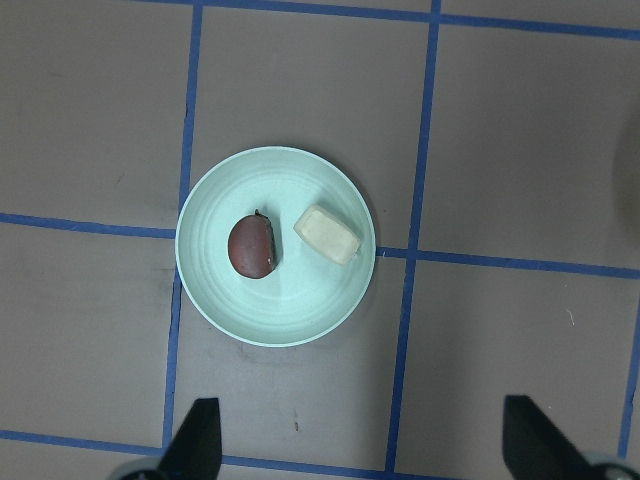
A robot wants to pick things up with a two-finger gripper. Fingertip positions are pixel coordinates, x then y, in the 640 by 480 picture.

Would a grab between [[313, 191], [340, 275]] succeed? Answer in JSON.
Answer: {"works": true}

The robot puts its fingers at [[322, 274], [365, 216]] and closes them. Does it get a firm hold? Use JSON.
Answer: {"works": true}

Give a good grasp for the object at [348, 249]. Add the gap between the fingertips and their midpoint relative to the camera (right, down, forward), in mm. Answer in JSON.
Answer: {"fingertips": [[310, 257], [345, 210]], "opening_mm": 59, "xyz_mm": [4, -5, 466]}

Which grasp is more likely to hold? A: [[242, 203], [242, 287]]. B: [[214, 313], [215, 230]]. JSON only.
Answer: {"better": "A", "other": "misses"}

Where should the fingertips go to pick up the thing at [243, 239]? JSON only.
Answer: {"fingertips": [[223, 246], [284, 244]]}

